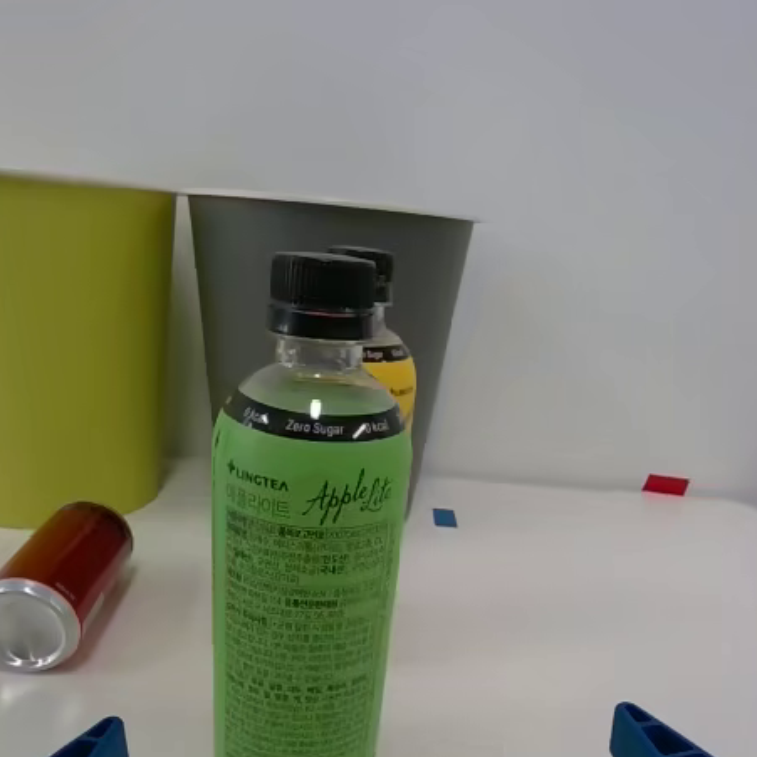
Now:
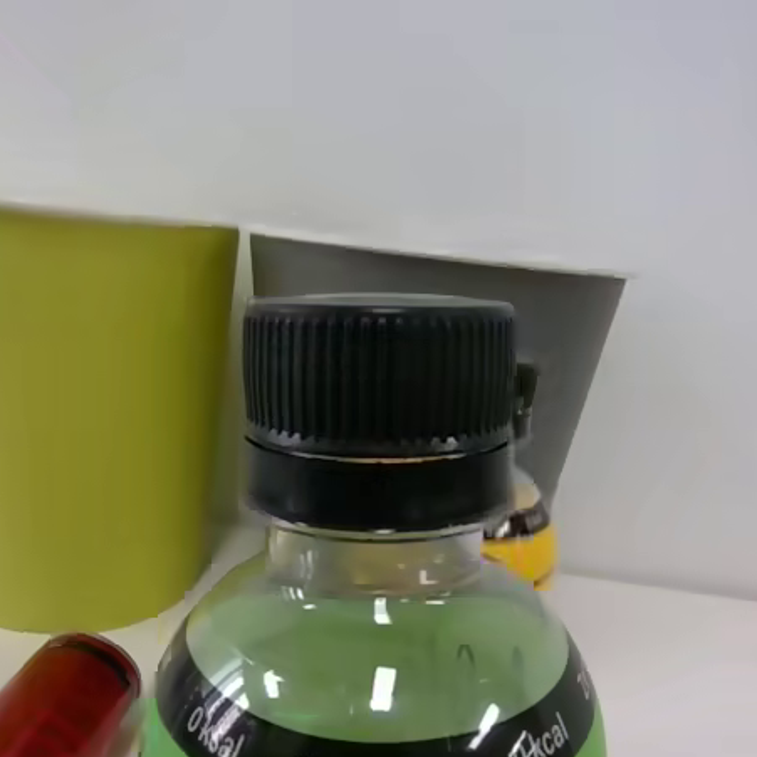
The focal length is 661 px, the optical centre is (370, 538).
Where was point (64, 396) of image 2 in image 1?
[53, 324]
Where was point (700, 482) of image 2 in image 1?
[555, 392]
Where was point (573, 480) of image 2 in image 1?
[457, 397]
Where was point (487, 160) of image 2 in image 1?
[368, 138]
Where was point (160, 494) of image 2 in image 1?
[127, 409]
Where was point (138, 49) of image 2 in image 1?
[77, 47]
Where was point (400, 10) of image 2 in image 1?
[291, 20]
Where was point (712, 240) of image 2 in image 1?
[543, 198]
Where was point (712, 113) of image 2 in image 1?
[533, 101]
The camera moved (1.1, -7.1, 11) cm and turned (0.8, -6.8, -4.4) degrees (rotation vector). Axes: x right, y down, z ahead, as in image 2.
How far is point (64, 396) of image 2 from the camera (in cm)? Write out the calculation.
Match in image 1: (53, 324)
Lens distortion: small
With the camera's turn undone = (53, 324) rotated by (-0.8, 6.8, 4.4) degrees = (162, 324)
Shift in x = 162 - 64 = 98 px
Pixels from centre = 162 - 370 = -208 px
Depth = (focal length · move right - pixels from centre · move ahead) / shift = (661 · 1.1 - (-208) · 11) / 98 = (727.1 - (-2288)) / 98 = 3015.1 / 98 = 30.8 cm
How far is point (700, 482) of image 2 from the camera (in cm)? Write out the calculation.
Match in image 1: (555, 392)
Lens distortion: small
With the camera's turn undone = (555, 392) rotated by (-0.8, 6.8, 4.4) degrees = (653, 414)
Shift in y = 414 - 482 = -68 px
Pixels from centre = 414 - 538 = -124 px
Depth = (focal length · move down - pixels from centre · move ahead) / shift = (661 · (-7.1) - (-124) · 11) / (-68) = (-4693.1 - (-1364)) / (-68) = -3329.1 / (-68) = 49.0 cm
